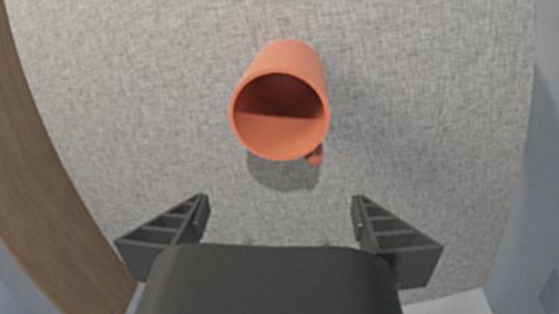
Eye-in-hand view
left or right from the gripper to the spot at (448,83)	right
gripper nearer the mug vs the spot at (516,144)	the mug
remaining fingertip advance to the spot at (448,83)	7.8 in
